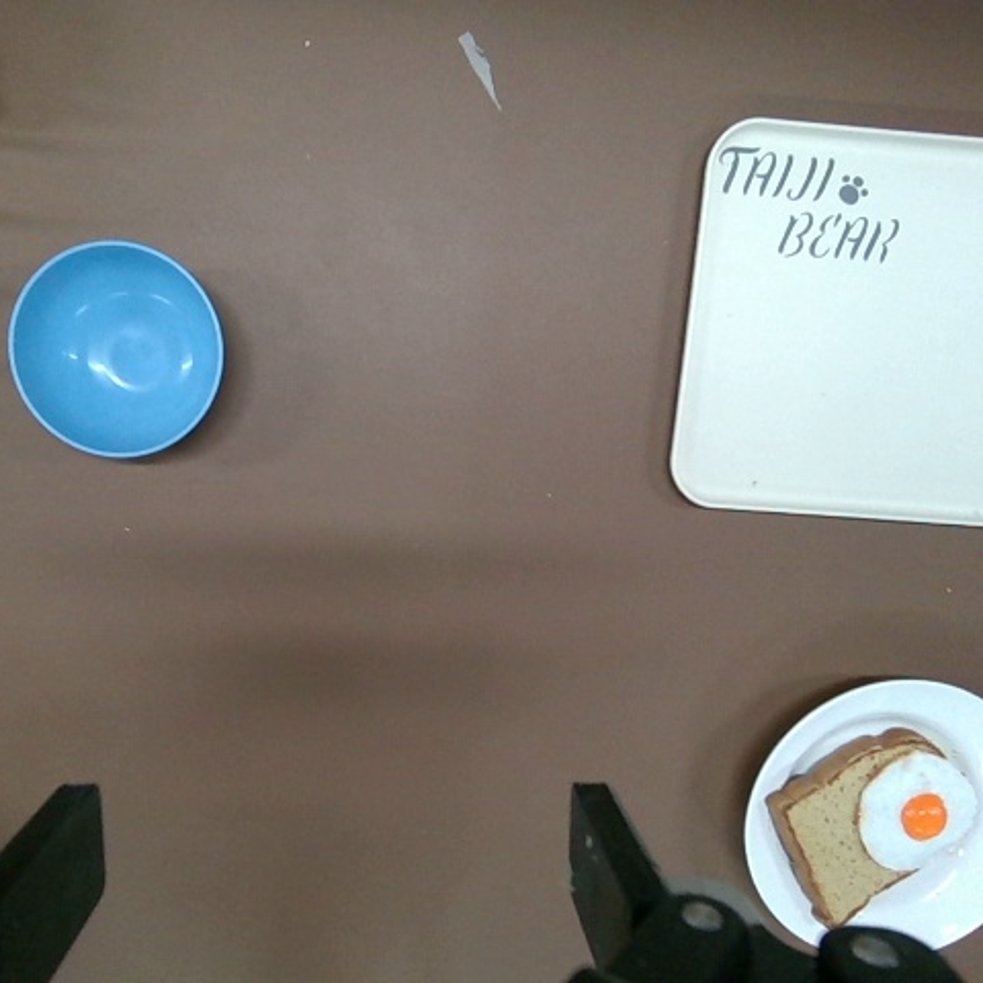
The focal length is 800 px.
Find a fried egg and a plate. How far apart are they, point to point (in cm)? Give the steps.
Fried egg: pixel (918, 807), depth ≈ 57.3 cm
Plate: pixel (967, 881), depth ≈ 60.1 cm
Offset across the image ≈ 8.7 cm
Depth offset = 60.1 − 57.3 = 2.8 cm
Total distance = √(offset across the image² + depth offset²) = √(8.7² + 2.8²) = 9.1 cm
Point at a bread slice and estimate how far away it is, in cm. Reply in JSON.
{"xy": [814, 809], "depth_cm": 57.5}
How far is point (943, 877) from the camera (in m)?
0.604
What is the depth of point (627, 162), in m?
0.542
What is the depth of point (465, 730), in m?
0.595
